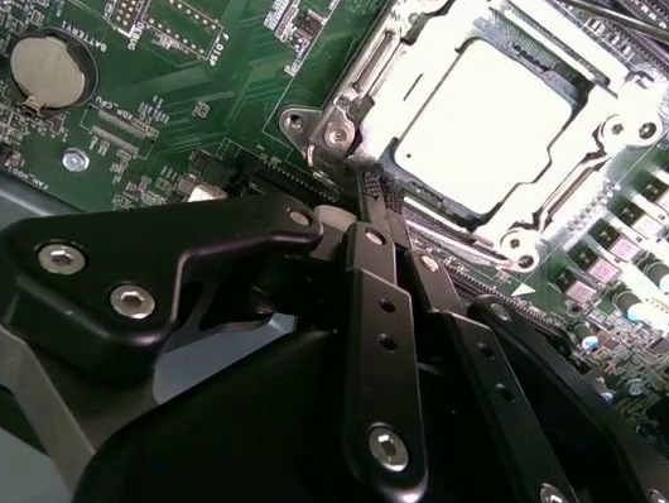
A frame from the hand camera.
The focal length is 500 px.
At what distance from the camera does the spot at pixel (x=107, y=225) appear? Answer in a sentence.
The distance between the lens and the spot at pixel (x=107, y=225) is 8.5 centimetres.

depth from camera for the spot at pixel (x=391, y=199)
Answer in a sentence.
The spot at pixel (x=391, y=199) sits 15.1 centimetres from the camera.

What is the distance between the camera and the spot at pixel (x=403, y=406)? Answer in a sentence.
The estimated depth of the spot at pixel (x=403, y=406) from the camera is 7.5 centimetres.

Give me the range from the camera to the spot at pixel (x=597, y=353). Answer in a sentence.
The camera sees the spot at pixel (x=597, y=353) at a depth of 20.1 centimetres.

